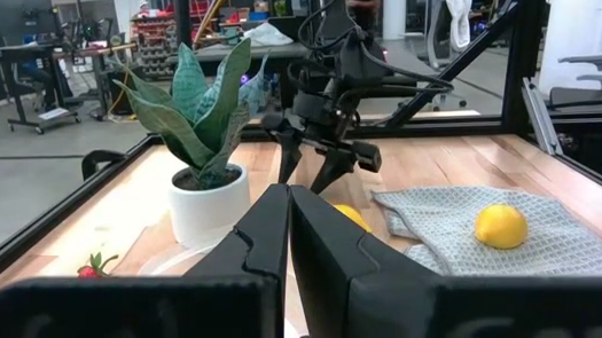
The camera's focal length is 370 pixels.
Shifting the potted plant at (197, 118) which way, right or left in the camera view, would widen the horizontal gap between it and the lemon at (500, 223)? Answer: Left.
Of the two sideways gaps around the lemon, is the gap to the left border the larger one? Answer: Yes.
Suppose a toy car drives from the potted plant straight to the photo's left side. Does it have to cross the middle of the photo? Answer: No.
